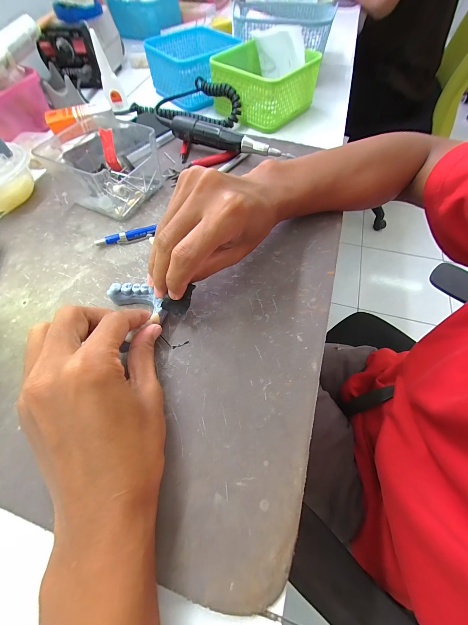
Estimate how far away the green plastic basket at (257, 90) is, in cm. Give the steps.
Opposite edges: (210, 66), (320, 66)
True span ≈ 17.6 cm
Span in pixels = 320 − 210 = 110 px
Focal length ≈ 240 px
Distance from the camera = focal length × true span ÷ span in pixels = 240 × 17.6 ÷ 110 = 38.4 cm
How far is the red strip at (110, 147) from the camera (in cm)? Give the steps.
Opposite edges: (104, 128), (115, 171)
True span ≈ 5.4 cm
Span in pixels = √((115 − 104)² + (171 − 128)²) = 44 px
Distance from the camera = focal length × true span ÷ span in pixels = 240 × 5.4 ÷ 44 = 29.5 cm
